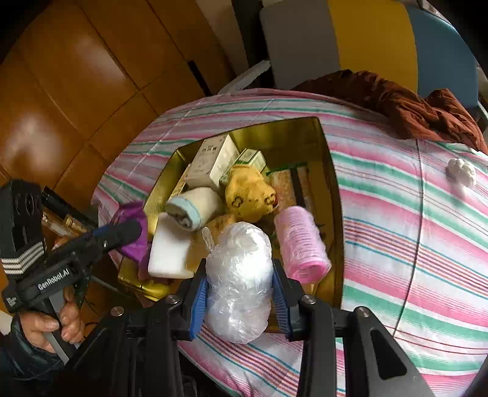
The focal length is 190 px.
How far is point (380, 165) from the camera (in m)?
0.214
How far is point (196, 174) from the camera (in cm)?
26.7
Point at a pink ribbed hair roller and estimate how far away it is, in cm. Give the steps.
Position in the image: (300, 241)
Edges: (280, 253), (321, 238)
Size in the image = sqrt((321 - 280)**2 + (253 - 238)**2) = 44 px
Real size ~ 3.5 cm
Depth = focal length * real size / size in the image = 190 * 3.5 / 44 = 15.1 cm
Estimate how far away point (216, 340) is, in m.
0.177
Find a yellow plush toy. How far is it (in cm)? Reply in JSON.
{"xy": [249, 192], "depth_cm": 19.9}
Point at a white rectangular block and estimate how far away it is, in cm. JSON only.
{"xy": [169, 250], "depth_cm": 22.2}
